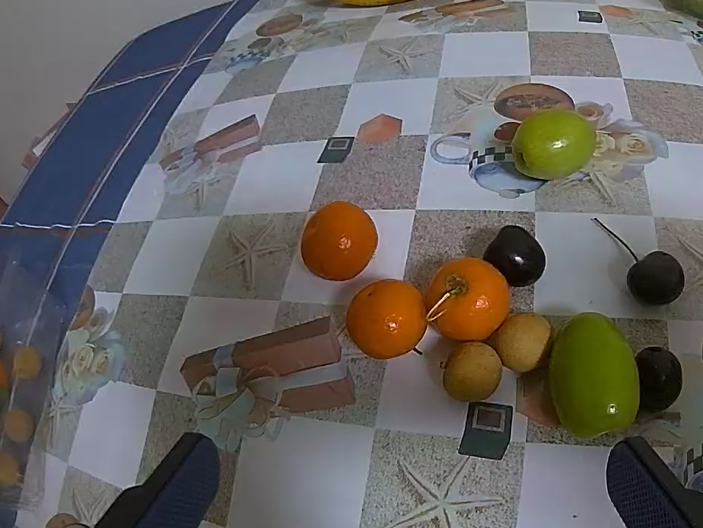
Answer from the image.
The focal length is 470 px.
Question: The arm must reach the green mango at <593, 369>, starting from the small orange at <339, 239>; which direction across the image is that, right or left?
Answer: Right

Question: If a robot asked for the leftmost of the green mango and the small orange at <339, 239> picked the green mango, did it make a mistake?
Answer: Yes

